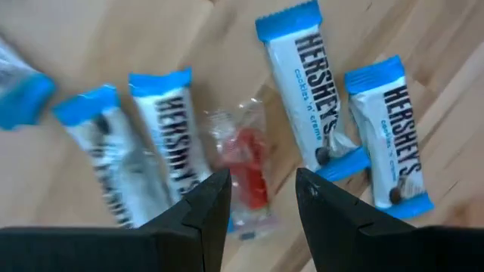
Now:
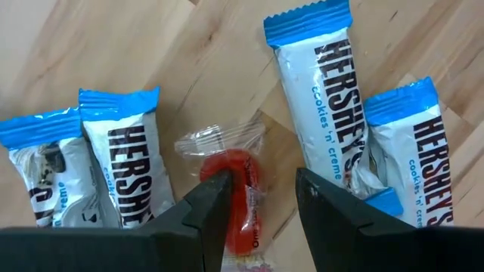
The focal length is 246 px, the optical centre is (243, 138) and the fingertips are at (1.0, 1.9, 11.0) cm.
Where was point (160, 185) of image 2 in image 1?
[196, 144]
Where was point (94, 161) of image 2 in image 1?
[140, 124]
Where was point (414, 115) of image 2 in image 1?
[385, 85]
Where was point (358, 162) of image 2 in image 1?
[334, 127]
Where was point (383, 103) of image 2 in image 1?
[360, 76]
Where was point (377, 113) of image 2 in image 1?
[355, 84]
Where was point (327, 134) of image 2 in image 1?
[308, 104]
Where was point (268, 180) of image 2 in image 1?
[271, 141]
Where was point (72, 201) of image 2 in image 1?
[122, 156]
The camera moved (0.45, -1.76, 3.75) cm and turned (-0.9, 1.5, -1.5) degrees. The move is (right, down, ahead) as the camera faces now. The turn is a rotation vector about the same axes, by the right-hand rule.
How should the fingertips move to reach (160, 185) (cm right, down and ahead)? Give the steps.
Same point in image 1: (196, 144)
Lens distortion: small
With the camera's turn undone = (196, 144) rotated by (0.9, -1.5, 1.5) degrees = (189, 139)
Parallax in y = 139 - 185 = -46 px
Pixels from centre = 139 - 138 = 1 px
Depth = (focal length * move down - pixels from centre * move ahead) / parallax = (246 * (-1.76) - 1 * 3.75) / (-46) = (-432.96 - 3.75) / (-46) = -436.71 / (-46) = 9.5 cm
Right of the camera = (x - centre x) * depth / focal length = (160 - 243) * 9.5 / 246 = -3.2 cm
Down from the camera = (y - centre y) * depth / focal length = (185 - 138) * 9.5 / 246 = 1.8 cm
From the fingertips = (right, down, depth) - fingertips = (-3.2, 1.8, 9.5) - (1.0, 1.9, 11.0) = (-4.2, -0.1, -1.5) cm
Between the fingers? maybe
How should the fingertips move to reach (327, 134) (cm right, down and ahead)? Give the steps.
Same point in image 1: (308, 104)
Lens distortion: small
With the camera's turn undone = (308, 104) rotated by (0.9, -1.5, 1.5) degrees = (302, 102)
Parallax in y = 102 - 134 = -32 px
Pixels from centre = 102 - 138 = -36 px
Depth = (focal length * move down - pixels from centre * move ahead) / parallax = (246 * (-1.76) - (-36) * 3.75) / (-32) = (-432.96 - (-135)) / (-32) = -297.96 / (-32) = 9.3 cm
Right of the camera = (x - centre x) * depth / focal length = (327 - 243) * 9.3 / 246 = 3.2 cm
Down from the camera = (y - centre y) * depth / focal length = (134 - 138) * 9.3 / 246 = -0.2 cm
From the fingertips = (right, down, depth) - fingertips = (3.2, -0.2, 9.3) - (1.0, 1.9, 11.0) = (2.2, -2.1, -1.7) cm
Between the fingers? no
